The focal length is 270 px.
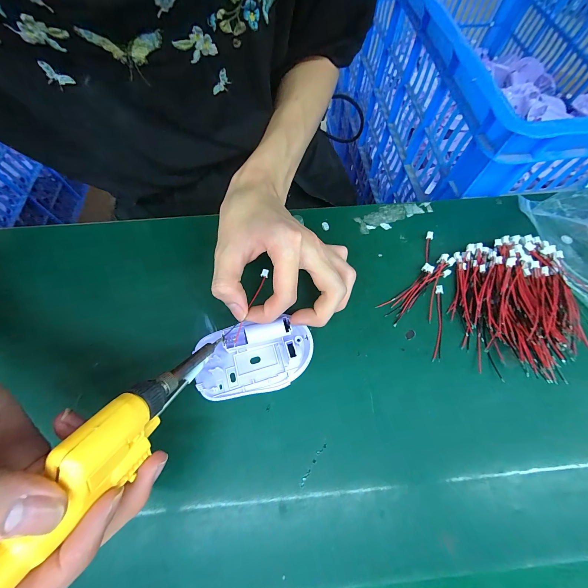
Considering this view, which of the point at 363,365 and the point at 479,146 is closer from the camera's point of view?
the point at 363,365

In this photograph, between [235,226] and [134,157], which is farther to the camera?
[134,157]

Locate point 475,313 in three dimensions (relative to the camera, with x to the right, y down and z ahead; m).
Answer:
(0.159, 0.017, 0.232)

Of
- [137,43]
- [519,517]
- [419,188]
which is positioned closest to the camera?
[519,517]

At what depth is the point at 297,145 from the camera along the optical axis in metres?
0.273

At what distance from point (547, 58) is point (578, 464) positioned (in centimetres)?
82.4

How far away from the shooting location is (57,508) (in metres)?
0.099

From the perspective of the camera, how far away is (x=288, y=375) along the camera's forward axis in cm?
21.5

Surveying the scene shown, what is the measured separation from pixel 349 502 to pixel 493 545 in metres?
0.096

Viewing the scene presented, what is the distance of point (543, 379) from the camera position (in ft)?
0.706

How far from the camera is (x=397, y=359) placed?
0.225m

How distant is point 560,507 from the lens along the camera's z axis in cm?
18.0

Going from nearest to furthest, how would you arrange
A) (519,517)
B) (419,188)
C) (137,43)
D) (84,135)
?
1. (519,517)
2. (137,43)
3. (84,135)
4. (419,188)

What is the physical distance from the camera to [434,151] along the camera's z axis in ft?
1.141

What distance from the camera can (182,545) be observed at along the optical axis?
0.172m

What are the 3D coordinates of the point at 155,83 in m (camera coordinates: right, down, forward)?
(-0.120, -0.182, 0.229)

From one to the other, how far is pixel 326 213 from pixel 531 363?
0.224m

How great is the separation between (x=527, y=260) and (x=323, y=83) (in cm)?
27.5

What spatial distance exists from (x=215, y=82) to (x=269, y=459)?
1.057 ft

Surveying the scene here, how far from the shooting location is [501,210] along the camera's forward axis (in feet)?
0.942

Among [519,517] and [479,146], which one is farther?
[479,146]

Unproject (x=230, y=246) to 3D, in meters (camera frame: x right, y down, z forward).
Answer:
(-0.049, -0.037, 0.206)

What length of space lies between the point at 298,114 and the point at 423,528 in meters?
0.366
